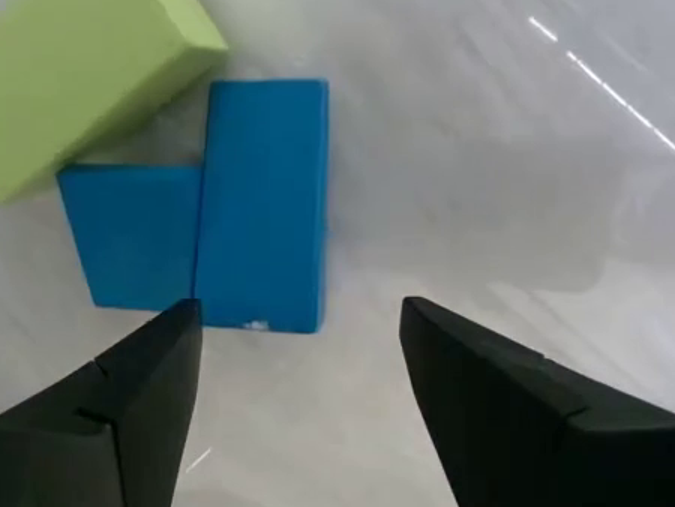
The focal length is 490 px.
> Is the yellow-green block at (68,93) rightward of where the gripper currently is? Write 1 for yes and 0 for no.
0
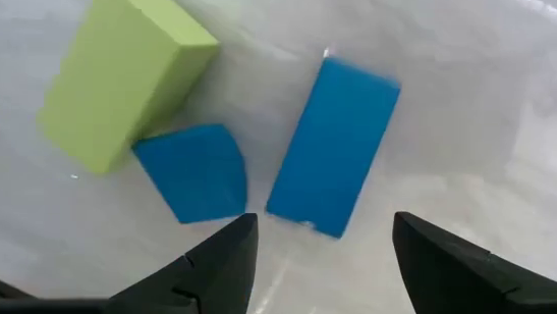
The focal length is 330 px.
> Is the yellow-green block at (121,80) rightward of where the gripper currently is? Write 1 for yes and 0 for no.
0
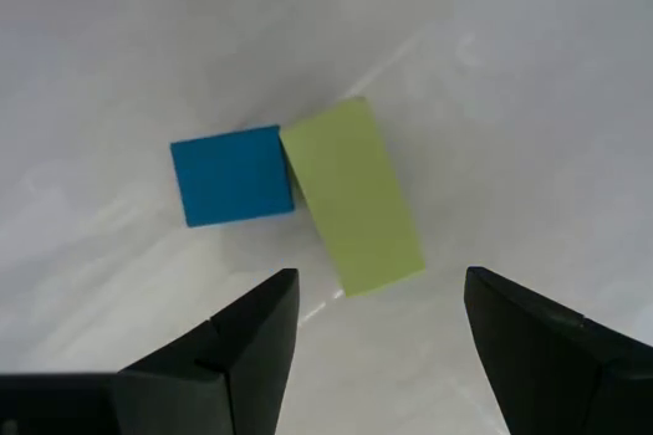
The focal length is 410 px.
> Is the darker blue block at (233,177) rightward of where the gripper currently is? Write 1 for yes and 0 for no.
0
